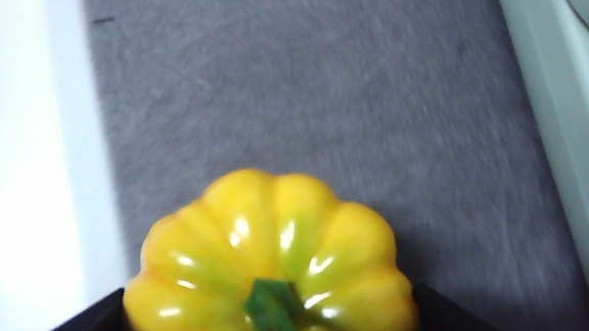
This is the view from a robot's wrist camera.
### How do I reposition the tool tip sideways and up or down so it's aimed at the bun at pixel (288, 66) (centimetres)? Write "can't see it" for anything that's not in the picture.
can't see it

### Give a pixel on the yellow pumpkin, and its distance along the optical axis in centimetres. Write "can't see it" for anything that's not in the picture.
(271, 294), 9.5 cm

